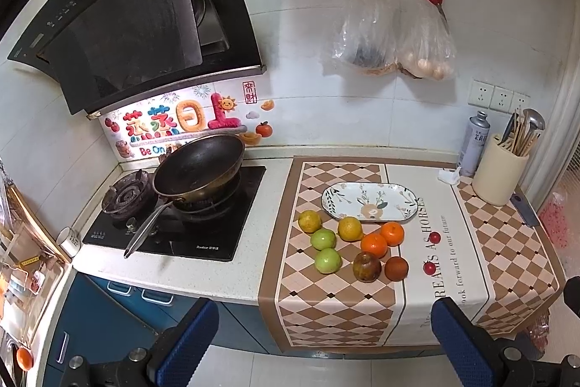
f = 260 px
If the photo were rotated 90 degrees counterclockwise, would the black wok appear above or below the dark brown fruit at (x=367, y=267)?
Below
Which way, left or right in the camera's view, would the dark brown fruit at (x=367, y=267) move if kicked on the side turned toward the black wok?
Right
